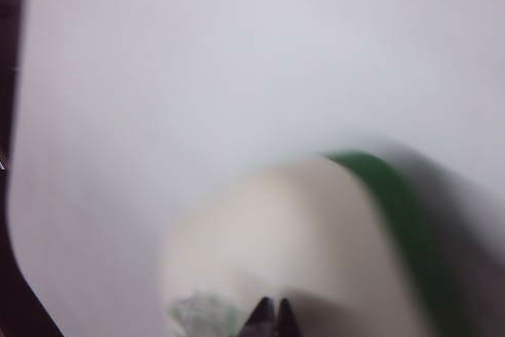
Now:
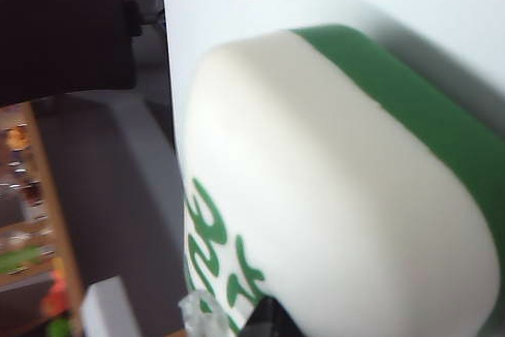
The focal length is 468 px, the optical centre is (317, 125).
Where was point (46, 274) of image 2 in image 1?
out of view
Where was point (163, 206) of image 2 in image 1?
out of view
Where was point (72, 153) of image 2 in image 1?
out of view
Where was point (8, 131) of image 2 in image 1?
out of view
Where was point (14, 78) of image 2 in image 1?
out of view
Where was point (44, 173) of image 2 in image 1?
out of view
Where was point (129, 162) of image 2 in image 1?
out of view
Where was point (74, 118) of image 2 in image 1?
out of view
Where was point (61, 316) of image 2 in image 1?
out of view
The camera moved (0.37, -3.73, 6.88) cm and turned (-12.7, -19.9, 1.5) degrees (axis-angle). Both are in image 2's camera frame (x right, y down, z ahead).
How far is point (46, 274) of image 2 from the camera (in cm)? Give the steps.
Same point in image 1: out of view, so can't triangulate
Depth by eye ~ 161.0 cm
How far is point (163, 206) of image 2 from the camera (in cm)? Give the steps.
Same point in image 1: out of view, so can't triangulate
Depth by eye ~ 190.1 cm
